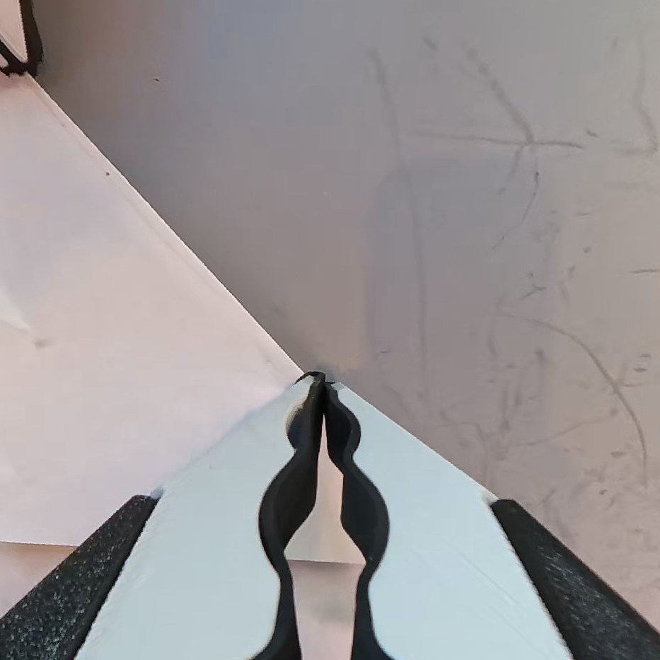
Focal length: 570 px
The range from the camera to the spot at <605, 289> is 15.7 cm.
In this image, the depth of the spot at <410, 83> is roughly 16.6 cm.
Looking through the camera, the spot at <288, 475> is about 9.8 cm away.
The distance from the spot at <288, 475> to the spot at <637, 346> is 10.8 cm.
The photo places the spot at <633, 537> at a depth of 14.6 cm.
